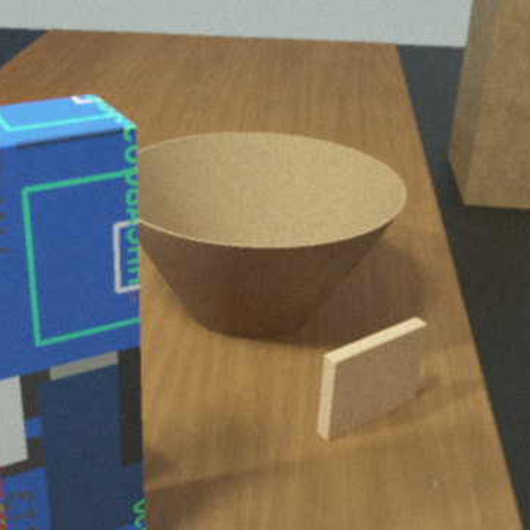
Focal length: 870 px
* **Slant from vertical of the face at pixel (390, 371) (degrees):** 0 degrees
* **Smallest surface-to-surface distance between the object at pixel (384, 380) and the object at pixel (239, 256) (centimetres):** 5.1 cm
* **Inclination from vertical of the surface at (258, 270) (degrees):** 28 degrees
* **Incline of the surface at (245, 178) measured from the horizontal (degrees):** 61 degrees
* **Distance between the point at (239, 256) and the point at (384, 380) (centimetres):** 10.8 cm
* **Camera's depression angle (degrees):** 28 degrees
